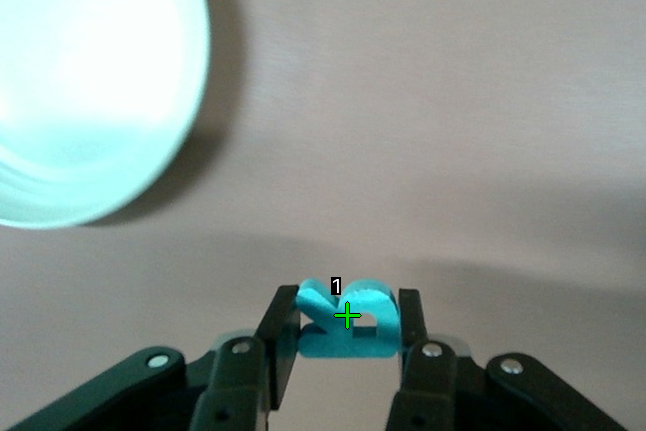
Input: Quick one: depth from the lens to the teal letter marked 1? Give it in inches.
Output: 5.7
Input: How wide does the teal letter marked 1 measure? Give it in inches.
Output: 1.1
